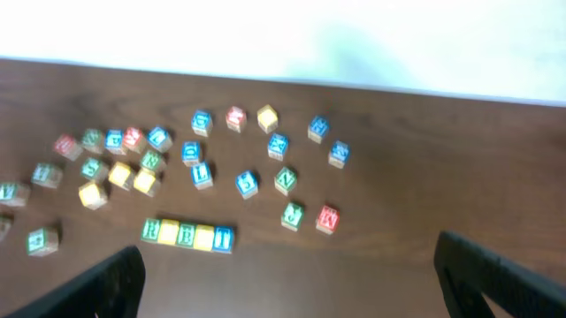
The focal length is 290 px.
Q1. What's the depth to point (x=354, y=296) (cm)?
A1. about 46.6 cm

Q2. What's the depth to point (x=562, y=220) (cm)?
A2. about 51.9 cm

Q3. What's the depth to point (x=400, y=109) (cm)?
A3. about 61.5 cm

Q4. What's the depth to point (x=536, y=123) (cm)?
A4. about 60.4 cm

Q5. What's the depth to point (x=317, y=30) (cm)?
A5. about 51.4 cm

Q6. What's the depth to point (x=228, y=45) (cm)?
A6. about 56.7 cm

